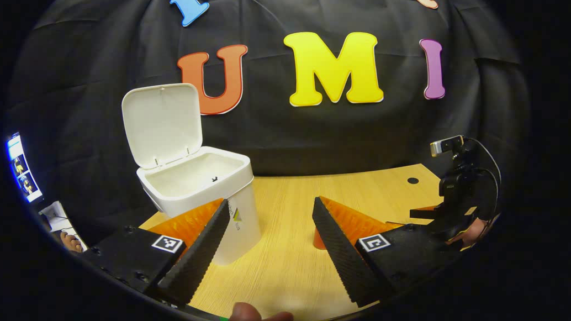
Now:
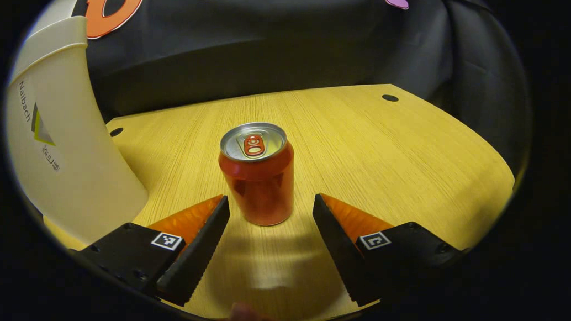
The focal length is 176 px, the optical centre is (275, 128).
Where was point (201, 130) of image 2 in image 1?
[287, 198]
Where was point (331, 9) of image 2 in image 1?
[381, 116]
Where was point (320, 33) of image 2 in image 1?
[371, 136]
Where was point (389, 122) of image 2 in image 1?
[401, 204]
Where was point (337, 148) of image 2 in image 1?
hidden
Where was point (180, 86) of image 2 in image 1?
[271, 164]
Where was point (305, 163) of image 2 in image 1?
hidden
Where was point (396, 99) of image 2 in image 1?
[417, 181]
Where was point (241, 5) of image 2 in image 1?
[319, 117]
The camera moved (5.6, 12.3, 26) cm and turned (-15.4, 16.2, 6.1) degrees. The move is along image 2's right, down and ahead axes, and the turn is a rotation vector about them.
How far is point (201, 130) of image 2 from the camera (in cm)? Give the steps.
Match in image 1: (287, 198)
Lens distortion: too large to triangulate
Depth by eye ≈ 35.3 cm
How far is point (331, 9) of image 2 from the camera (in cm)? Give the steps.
Match in image 1: (381, 116)
Lens distortion: too large to triangulate
Depth by eye ≈ 35.2 cm
